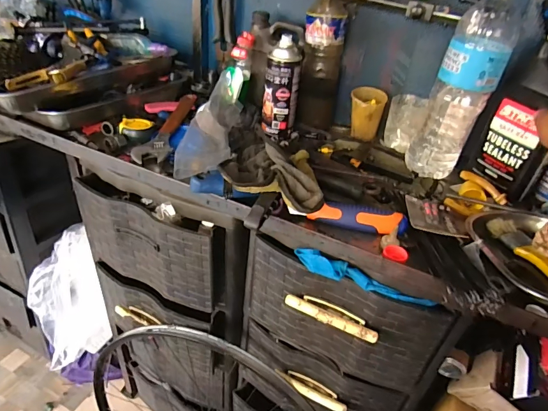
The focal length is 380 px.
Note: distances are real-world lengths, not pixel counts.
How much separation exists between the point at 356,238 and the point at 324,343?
0.201m

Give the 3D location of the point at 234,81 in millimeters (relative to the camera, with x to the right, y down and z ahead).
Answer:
(-80, -251, 793)

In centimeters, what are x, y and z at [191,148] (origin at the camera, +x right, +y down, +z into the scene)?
(-12.8, -8.7, 59.5)

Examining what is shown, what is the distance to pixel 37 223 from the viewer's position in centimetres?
105.0

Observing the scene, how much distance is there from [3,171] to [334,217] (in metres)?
0.794

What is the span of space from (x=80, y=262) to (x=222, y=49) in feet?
2.090

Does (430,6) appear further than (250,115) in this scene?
No

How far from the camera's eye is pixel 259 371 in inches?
26.15

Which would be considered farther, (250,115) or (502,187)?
(250,115)

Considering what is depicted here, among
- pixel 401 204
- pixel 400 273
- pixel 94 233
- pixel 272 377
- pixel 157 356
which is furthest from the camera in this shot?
pixel 157 356

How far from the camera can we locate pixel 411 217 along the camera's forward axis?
0.547 m

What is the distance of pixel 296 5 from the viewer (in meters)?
0.792

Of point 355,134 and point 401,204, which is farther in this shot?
point 355,134

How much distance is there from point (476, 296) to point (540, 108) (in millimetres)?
336

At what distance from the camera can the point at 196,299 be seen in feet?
2.235

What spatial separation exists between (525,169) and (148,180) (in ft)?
1.966

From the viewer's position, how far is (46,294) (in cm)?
97.2

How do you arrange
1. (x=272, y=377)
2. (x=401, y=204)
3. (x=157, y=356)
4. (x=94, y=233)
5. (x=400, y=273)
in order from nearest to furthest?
1. (x=400, y=273)
2. (x=401, y=204)
3. (x=272, y=377)
4. (x=94, y=233)
5. (x=157, y=356)

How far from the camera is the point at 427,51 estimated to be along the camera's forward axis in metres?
0.723

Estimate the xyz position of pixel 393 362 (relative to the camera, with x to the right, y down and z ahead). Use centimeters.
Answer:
(18.0, 23.9, 56.3)

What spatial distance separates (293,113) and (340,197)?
0.250 meters

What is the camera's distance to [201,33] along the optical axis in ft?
2.959

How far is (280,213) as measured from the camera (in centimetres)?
53.9
